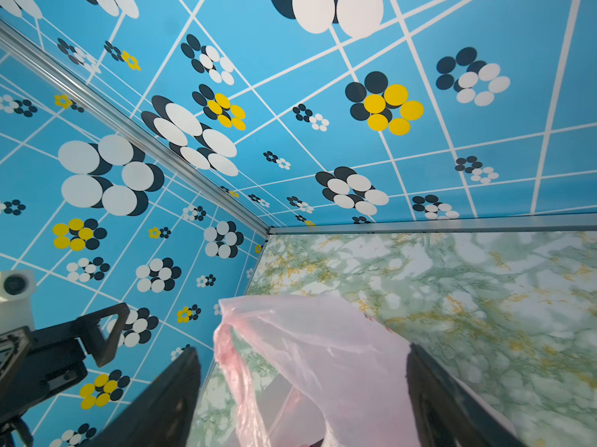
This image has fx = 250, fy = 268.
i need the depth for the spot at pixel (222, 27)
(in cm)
36.8 centimetres
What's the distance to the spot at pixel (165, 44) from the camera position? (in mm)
436 millimetres
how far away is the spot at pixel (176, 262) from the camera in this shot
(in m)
0.786 metres
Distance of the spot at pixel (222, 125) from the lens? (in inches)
22.2 inches
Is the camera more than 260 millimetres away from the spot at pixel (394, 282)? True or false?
True
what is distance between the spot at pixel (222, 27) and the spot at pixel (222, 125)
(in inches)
8.4 inches
